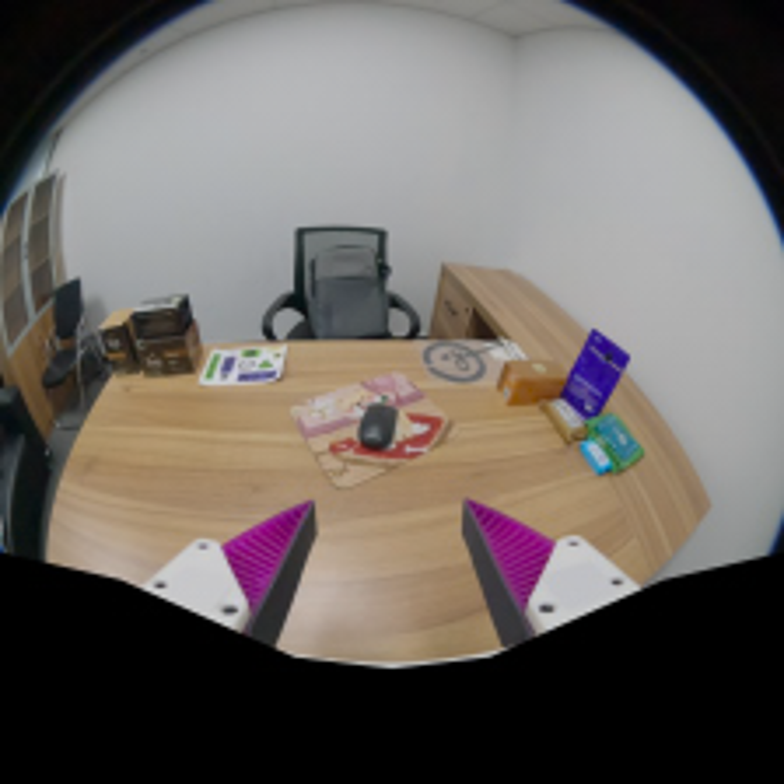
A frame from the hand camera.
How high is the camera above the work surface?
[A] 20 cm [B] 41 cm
[B]
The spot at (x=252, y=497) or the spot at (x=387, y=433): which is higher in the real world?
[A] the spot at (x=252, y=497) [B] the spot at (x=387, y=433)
[B]
